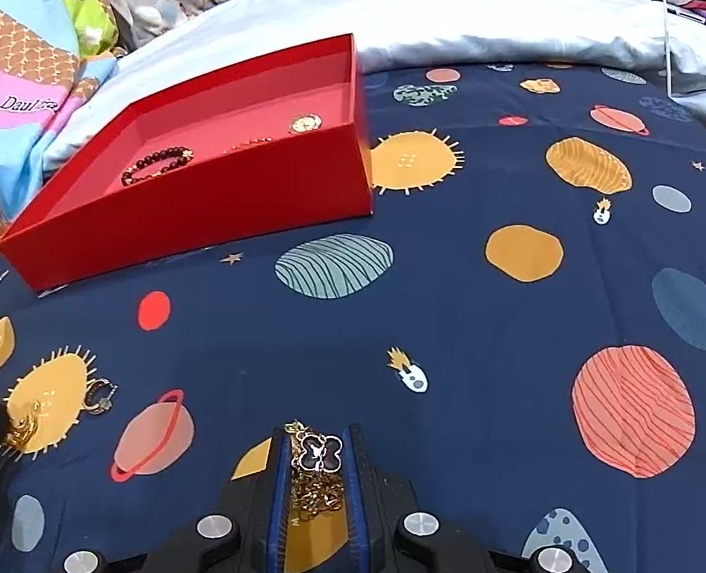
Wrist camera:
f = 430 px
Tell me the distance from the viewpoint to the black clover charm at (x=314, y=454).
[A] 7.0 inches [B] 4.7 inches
B
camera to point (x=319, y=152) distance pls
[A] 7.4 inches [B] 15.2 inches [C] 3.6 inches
A
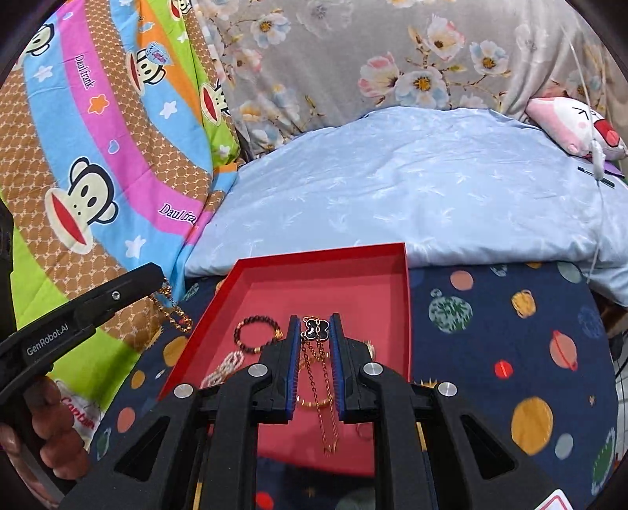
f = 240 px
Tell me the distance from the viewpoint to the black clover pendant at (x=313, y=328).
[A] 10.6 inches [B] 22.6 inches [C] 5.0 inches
C
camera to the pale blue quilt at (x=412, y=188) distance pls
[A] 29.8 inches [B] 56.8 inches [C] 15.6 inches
C
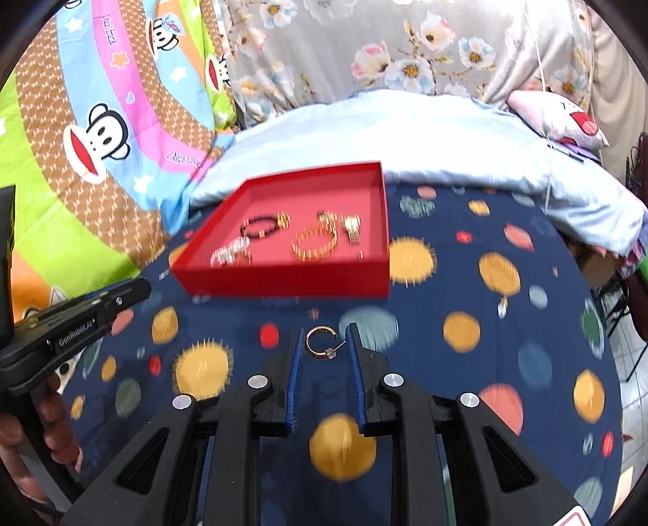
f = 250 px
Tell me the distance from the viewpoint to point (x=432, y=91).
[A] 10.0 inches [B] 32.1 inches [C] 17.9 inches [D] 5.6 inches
B
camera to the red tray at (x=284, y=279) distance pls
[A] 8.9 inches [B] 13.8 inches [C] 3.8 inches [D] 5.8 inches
A
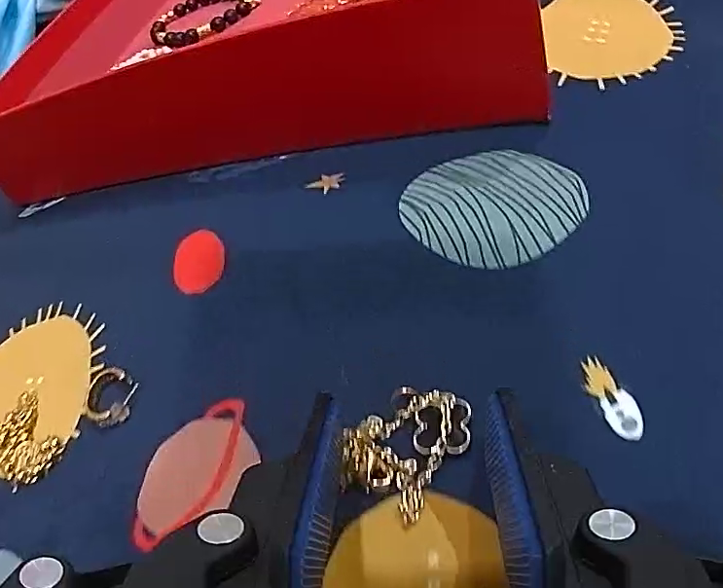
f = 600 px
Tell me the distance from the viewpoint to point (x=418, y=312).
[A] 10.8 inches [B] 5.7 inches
B
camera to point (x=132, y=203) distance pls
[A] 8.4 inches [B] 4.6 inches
A
